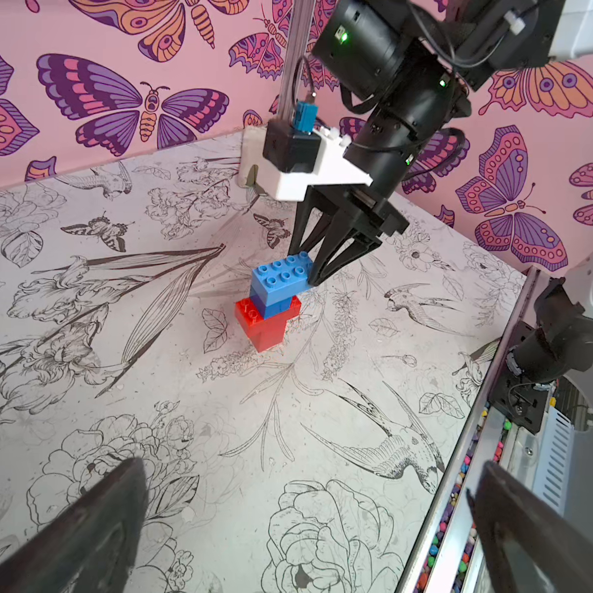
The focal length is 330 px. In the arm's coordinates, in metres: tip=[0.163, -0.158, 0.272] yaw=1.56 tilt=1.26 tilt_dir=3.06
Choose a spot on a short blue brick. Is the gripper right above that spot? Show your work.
Short blue brick: pixel (279, 306)
Where the gripper would land: (240, 587)
Offset right in the picture ≈ -0.001 m
Offset up in the picture ≈ 0.190 m
Picture right, in the arm's axes = (cos(yaw), sin(yaw)) = (cos(1.56), sin(1.56)) = (0.011, 1.000)
Picture up, in the arm's axes = (-sin(yaw), cos(yaw)) = (-1.000, 0.011)
Move = offset right · picture right + offset up · picture up = -0.001 · (0.011, 1.000) + 0.190 · (-1.000, 0.011) = (-0.190, 0.001) m
Target = tip + move = (0.163, -0.158) + (-0.190, 0.001) = (-0.027, -0.157) m
Distance to move = √((-0.190)² + 0.001²) = 0.190 m
Lined up (within 0.02 m)? 0.190 ≥ 0.02, so no
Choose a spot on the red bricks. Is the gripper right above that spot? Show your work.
Red bricks: pixel (264, 330)
Where the gripper would land: (240, 587)
Offset right in the picture ≈ -0.012 m, after correcting for the viewing angle (in raw pixels, the point is right of the landing spot)
Offset up in the picture ≈ 0.182 m
Picture right, in the arm's axes = (cos(yaw), sin(yaw)) = (cos(1.56), sin(1.56)) = (0.011, 1.000)
Picture up, in the arm's axes = (-sin(yaw), cos(yaw)) = (-1.000, 0.011)
Move = offset right · picture right + offset up · picture up = -0.012 · (0.011, 1.000) + 0.182 · (-1.000, 0.011) = (-0.182, -0.010) m
Target = tip + move = (0.163, -0.158) + (-0.182, -0.010) = (-0.019, -0.168) m
Distance to move = √((-0.182)² + (-0.010)²) = 0.182 m
Lined up (within 0.02 m)? 0.182 ≥ 0.02, so no
